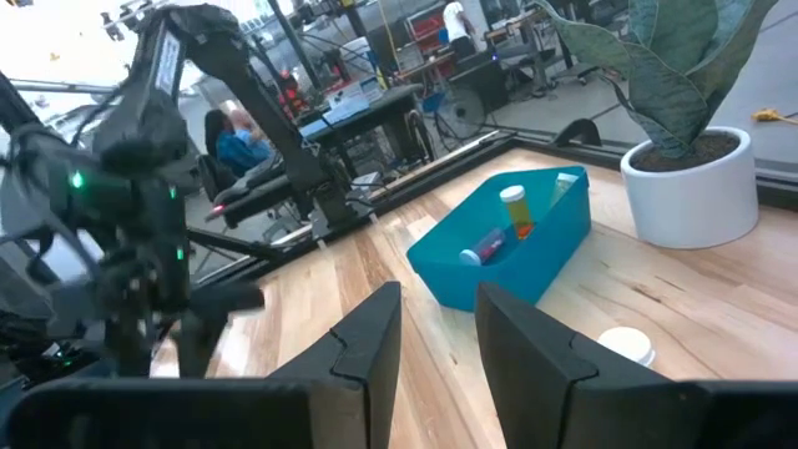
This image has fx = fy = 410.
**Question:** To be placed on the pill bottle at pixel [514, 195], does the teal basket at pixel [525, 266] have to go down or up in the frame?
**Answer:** up

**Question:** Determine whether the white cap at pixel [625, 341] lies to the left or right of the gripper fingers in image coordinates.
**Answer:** right

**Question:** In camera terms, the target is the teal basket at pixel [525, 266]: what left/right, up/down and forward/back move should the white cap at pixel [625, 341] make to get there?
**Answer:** left: 0.7 in, then up: 1.2 in, then forward: 4.9 in

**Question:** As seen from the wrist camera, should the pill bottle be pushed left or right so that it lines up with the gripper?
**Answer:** left

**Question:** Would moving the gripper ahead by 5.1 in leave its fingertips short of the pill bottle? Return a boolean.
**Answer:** true

